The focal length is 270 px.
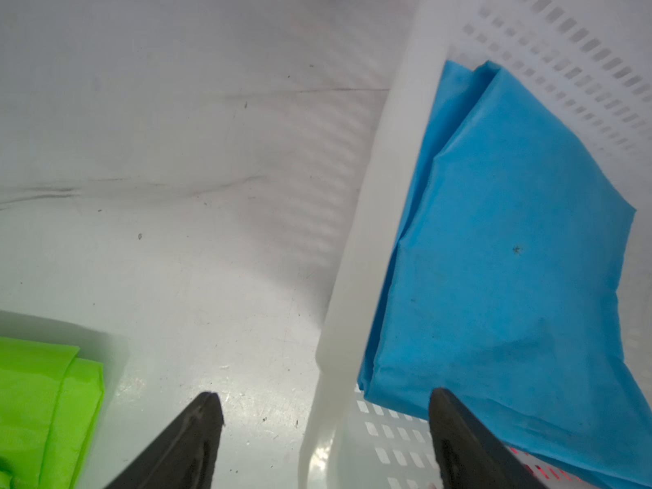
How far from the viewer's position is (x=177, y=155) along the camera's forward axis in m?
0.16

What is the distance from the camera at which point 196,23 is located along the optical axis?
0.16 m

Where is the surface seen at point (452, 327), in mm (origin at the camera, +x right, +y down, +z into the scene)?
(88, 54, 197)

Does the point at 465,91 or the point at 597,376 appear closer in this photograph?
the point at 465,91

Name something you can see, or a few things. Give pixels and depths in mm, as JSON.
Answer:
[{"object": "raincoat", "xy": [505, 254], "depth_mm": 207}]

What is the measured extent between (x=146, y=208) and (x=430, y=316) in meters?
0.20

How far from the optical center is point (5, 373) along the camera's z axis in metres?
0.13

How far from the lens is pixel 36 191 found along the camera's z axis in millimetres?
139

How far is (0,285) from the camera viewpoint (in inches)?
5.34

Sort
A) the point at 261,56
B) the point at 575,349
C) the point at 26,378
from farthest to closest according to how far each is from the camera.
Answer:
the point at 575,349, the point at 261,56, the point at 26,378

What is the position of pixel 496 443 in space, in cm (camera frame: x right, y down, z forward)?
(4.2, 4.6, 7.0)

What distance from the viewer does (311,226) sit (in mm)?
193

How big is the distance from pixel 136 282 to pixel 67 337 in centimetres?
4.5

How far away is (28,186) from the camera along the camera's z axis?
0.14m

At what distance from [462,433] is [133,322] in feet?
0.57

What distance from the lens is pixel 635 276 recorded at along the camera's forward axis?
0.28 meters

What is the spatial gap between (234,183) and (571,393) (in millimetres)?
290

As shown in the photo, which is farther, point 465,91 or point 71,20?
point 465,91
